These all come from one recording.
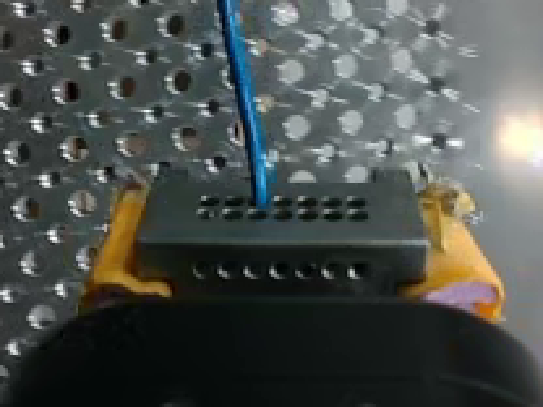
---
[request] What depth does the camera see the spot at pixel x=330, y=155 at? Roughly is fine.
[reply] 11 inches
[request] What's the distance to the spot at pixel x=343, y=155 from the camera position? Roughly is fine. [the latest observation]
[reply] 11 inches
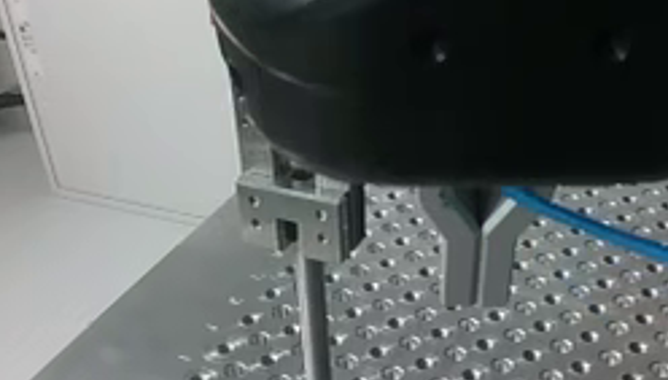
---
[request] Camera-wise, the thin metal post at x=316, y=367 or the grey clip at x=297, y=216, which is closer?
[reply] the grey clip
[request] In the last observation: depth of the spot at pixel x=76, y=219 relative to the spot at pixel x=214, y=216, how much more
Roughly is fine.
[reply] 51 inches
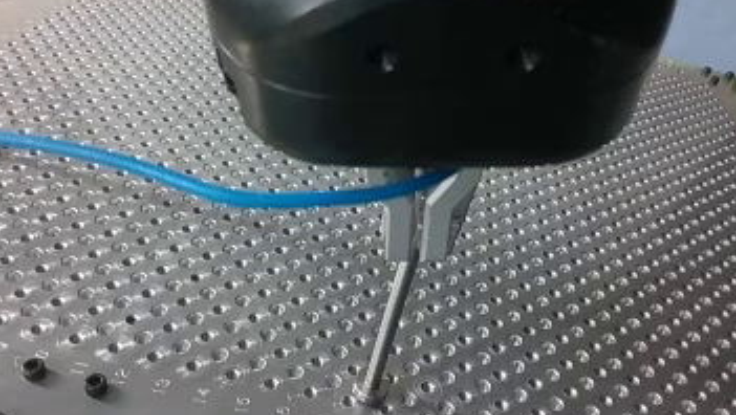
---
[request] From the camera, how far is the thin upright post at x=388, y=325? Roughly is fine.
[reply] 12 inches
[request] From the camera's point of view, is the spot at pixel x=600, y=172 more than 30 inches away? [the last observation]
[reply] no
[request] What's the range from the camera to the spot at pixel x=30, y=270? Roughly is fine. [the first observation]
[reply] 12 inches
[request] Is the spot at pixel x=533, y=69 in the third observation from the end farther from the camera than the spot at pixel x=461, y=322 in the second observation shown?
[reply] no
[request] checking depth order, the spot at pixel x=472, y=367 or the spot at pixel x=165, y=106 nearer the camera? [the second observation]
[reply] the spot at pixel x=472, y=367
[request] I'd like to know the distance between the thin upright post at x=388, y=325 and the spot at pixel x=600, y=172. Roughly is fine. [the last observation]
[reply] 13 inches
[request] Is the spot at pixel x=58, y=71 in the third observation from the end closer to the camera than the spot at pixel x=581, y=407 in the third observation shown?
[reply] yes
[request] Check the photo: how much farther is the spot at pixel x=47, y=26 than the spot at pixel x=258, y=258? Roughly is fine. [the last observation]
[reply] 7 inches
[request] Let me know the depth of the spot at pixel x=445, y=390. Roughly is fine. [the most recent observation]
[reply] 13 inches
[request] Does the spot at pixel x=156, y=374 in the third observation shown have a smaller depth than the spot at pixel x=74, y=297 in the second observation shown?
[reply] yes
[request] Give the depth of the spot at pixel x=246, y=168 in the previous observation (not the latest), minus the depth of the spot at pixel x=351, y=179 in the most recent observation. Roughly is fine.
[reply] -11 inches
